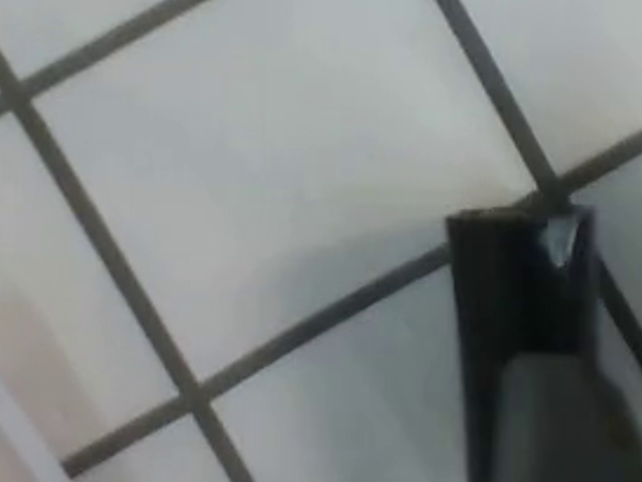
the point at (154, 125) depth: 0.159 metres.
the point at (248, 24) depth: 0.159 metres.
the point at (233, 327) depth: 0.162 metres.
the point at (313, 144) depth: 0.161 metres.
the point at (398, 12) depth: 0.161 metres.
